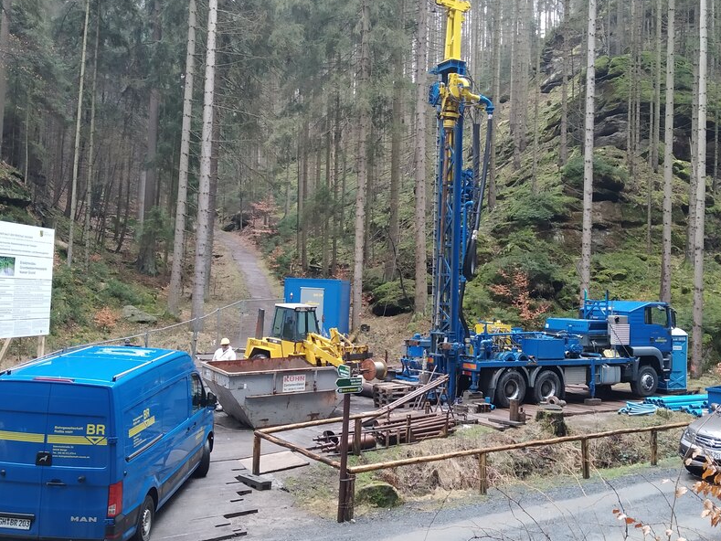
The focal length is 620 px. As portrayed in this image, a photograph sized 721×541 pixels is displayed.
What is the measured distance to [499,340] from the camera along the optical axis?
51.1 feet

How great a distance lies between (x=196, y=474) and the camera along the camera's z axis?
9.79 m

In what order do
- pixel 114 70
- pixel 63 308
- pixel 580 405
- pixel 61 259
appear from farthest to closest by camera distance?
pixel 114 70 → pixel 61 259 → pixel 63 308 → pixel 580 405

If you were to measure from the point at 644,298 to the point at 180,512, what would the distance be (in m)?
20.9

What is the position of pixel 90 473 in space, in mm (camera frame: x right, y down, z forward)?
(-2731, 2068, 6465)

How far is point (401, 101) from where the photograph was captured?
83.9 ft

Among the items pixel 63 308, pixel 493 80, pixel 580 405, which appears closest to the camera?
pixel 580 405

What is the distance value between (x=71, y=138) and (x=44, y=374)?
123ft

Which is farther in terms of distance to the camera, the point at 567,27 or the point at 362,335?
the point at 567,27

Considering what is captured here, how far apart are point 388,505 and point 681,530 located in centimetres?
381

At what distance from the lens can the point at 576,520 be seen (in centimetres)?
795

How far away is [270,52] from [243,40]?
1176 mm

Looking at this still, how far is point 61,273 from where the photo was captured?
24366 millimetres

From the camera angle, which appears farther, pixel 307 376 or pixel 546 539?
pixel 307 376

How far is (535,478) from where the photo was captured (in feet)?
34.0

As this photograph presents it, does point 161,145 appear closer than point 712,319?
No

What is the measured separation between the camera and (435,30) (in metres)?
26.0

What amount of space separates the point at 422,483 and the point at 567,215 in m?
20.3

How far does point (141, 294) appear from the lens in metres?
26.5

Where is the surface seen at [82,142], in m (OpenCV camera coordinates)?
(-15.45, -7.17, 35.43)

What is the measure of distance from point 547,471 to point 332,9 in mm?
19858

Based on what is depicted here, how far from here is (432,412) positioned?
12977 millimetres

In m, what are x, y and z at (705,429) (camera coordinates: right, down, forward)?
(5.68, 2.61, 9.85)
